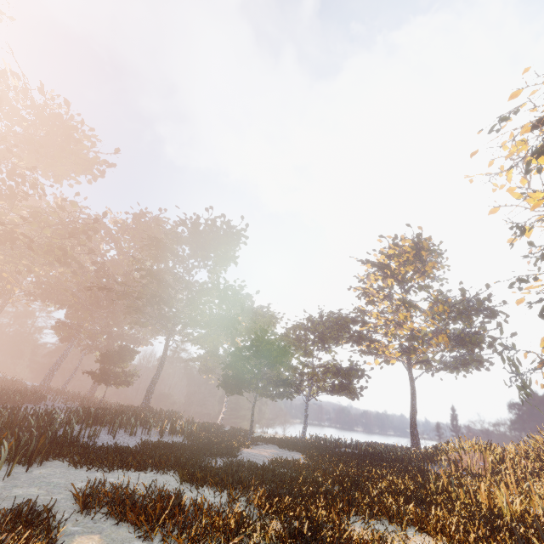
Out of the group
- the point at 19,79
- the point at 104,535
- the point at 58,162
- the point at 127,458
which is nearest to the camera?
the point at 104,535

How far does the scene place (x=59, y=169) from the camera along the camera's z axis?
39781 millimetres

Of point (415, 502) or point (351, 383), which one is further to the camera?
point (351, 383)

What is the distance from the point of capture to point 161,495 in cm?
754

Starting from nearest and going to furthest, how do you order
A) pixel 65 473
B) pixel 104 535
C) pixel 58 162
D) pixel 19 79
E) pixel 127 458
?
pixel 104 535 → pixel 65 473 → pixel 127 458 → pixel 19 79 → pixel 58 162

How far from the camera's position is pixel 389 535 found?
24.6ft

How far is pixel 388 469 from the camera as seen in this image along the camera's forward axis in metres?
16.4

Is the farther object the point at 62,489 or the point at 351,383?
the point at 351,383

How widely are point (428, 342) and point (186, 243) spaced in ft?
116

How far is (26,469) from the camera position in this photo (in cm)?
876

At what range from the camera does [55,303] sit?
154ft

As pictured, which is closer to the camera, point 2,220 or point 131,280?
point 2,220

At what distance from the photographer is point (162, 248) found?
1462 inches

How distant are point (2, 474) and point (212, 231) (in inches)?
1221

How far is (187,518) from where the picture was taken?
600cm

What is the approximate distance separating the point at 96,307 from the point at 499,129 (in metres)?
53.4

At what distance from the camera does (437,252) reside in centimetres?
4475

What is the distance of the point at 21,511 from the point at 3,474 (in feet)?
13.8

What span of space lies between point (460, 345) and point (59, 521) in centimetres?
4480

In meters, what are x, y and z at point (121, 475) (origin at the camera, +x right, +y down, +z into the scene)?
(-5.18, 7.03, 9.39)

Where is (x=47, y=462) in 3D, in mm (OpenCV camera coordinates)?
(-8382, 7114, 10141)

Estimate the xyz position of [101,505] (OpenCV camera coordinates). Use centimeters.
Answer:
(-416, 569, 664)

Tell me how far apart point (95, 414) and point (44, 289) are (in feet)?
112
